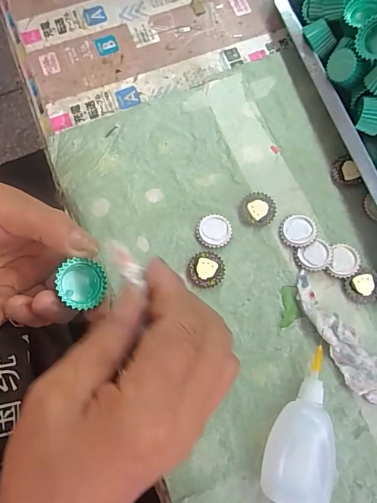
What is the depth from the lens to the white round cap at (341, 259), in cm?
29.8
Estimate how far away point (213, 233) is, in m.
0.302
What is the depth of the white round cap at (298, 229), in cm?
30.4
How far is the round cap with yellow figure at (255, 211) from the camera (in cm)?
31.0
